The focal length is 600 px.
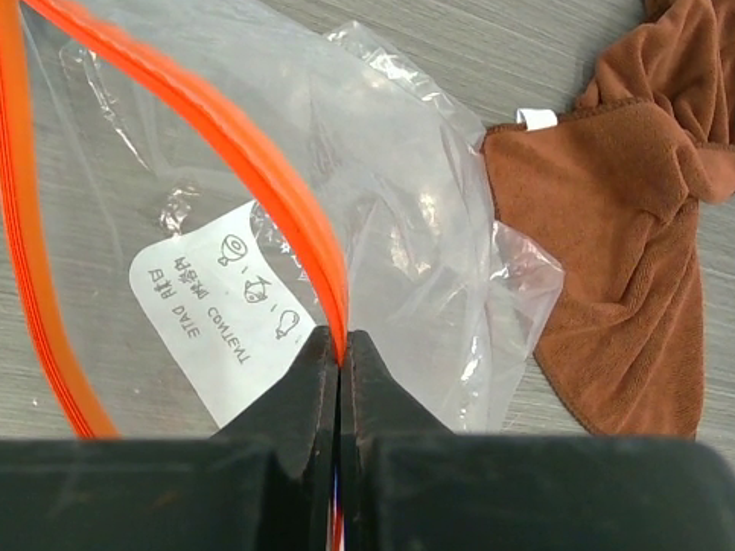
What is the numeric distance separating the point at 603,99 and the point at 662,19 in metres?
0.07

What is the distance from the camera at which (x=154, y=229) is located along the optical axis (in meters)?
0.31

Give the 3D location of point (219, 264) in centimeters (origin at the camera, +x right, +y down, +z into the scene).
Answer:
(-7.9, -0.6, 31.7)

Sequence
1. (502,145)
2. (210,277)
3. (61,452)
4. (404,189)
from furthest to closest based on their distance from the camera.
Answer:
(502,145)
(404,189)
(210,277)
(61,452)

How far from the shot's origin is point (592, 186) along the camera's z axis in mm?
411

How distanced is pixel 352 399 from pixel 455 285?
260mm

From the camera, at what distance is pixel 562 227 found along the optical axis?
1.312 ft

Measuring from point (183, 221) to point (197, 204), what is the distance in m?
0.01

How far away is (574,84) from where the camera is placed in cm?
42.7

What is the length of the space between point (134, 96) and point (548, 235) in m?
0.26

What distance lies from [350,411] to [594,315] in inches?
13.14

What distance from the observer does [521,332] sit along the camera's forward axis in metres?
0.37

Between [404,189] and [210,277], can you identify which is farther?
[404,189]

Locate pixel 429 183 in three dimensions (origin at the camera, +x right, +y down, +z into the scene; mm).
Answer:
(37, -55, 357)

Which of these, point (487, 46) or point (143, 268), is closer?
point (143, 268)

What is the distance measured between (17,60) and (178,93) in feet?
0.22

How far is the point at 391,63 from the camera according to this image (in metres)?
0.36

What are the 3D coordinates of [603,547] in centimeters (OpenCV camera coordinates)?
(1.2, 1.4, 3.2)

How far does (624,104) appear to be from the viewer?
378mm

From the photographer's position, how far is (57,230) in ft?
0.94

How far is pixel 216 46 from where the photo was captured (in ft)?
1.09

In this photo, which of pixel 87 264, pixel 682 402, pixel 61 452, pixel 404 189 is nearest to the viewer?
pixel 61 452

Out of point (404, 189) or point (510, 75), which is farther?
point (510, 75)
